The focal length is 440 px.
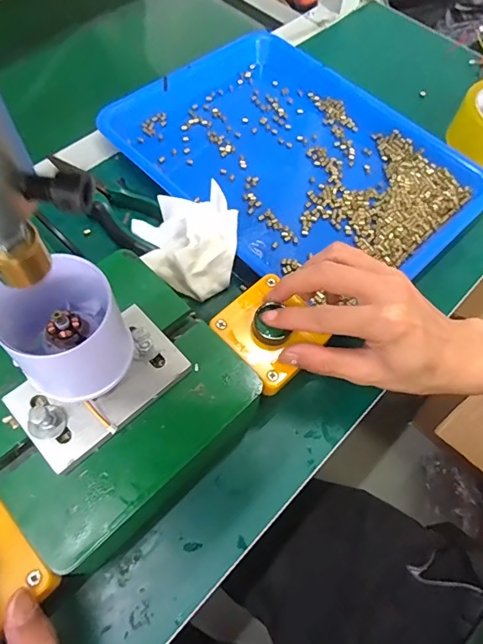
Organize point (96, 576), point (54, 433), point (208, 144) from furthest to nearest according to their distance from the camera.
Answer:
1. point (208, 144)
2. point (96, 576)
3. point (54, 433)

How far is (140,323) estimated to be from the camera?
0.978 feet

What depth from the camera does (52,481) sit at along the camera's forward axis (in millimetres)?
258

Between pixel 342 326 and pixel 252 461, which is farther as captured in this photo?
pixel 252 461

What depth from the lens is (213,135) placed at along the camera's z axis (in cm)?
46.9

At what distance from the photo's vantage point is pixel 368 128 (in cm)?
48.3

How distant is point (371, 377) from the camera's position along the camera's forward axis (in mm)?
296

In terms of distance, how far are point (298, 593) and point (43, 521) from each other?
31.5 centimetres

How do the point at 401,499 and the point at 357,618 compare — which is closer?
the point at 357,618

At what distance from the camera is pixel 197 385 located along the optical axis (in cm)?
29.1

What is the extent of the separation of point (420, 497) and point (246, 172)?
0.906 metres

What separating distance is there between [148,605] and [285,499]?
11.1 centimetres

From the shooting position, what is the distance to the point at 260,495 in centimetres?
31.9

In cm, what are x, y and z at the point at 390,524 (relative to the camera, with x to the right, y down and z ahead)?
(16.4, 22.3, 49.0)

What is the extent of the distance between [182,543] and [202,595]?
0.033 m

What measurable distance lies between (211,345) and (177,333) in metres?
0.036

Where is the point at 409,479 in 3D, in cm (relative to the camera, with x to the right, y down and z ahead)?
(40.3, 37.8, 106.8)

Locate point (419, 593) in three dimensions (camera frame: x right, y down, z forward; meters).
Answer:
(0.161, 0.245, 0.401)

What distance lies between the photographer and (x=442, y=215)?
43.2 cm

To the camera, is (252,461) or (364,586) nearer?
(252,461)

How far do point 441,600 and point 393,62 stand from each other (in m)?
0.619

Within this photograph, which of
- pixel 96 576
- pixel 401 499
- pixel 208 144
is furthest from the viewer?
pixel 401 499

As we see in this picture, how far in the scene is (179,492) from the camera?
1.023 feet
